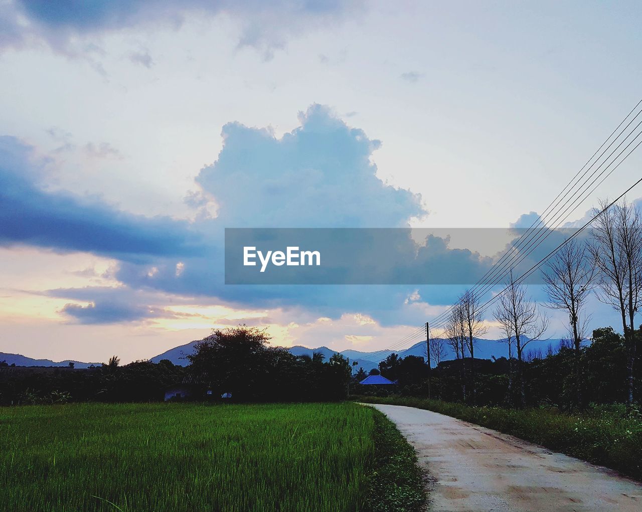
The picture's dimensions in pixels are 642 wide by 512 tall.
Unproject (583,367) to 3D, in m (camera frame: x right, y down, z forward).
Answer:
(13.89, 5.93, 24.09)

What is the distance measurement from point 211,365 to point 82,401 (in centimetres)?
944

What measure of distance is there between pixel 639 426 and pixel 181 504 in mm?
9742

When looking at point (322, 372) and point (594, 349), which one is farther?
point (322, 372)

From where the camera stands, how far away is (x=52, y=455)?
9078 mm

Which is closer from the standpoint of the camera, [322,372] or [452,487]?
[452,487]

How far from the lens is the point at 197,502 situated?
583 cm

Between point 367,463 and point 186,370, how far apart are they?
30582 millimetres

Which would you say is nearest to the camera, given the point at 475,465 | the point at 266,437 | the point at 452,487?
the point at 452,487

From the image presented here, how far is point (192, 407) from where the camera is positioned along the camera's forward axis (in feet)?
85.6

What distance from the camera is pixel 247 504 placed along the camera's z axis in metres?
5.80

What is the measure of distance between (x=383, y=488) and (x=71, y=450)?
22.2ft

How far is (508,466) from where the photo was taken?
30.5 feet

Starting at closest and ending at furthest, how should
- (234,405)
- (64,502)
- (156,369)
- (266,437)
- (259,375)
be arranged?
1. (64,502)
2. (266,437)
3. (234,405)
4. (259,375)
5. (156,369)

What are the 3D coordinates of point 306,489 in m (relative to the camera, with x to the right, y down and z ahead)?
(-0.21, 3.31, 6.45)

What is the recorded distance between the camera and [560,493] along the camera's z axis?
7.11m

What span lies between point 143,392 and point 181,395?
154 inches

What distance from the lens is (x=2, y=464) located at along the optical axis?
8219 mm

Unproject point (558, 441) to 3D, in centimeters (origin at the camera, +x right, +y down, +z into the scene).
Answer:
(621, 484, 1188)

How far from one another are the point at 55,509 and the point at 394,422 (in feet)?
54.3

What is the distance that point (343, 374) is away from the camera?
130 ft

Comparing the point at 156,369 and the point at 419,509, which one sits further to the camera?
the point at 156,369

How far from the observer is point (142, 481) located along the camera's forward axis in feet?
22.7
